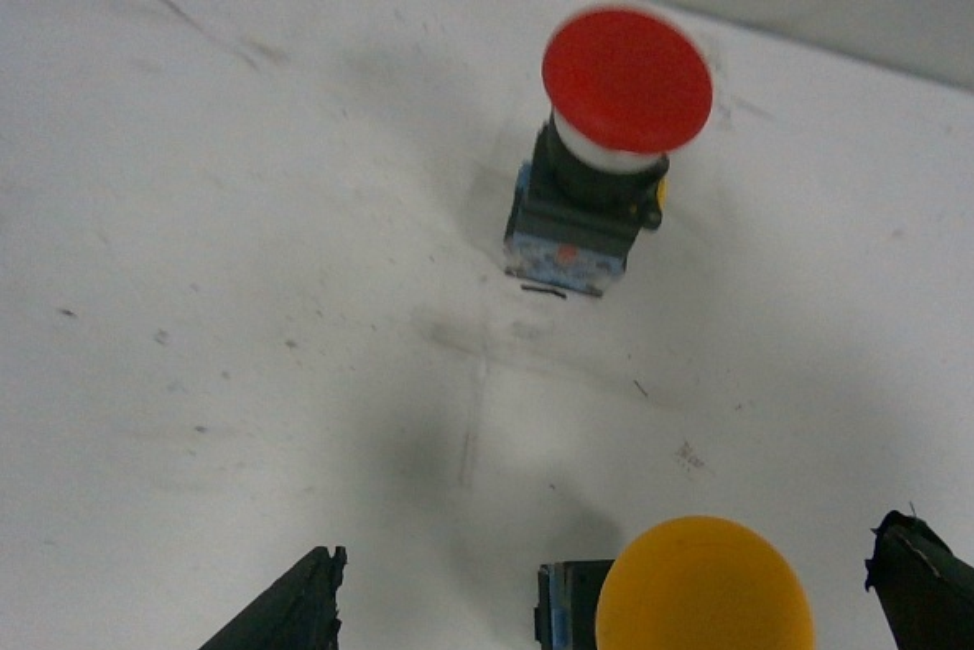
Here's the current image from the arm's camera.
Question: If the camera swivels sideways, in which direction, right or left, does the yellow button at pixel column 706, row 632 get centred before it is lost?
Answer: right

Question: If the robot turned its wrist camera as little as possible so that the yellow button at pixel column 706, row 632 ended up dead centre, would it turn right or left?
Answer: right

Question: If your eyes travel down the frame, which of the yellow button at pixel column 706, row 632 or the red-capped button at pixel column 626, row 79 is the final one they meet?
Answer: the yellow button

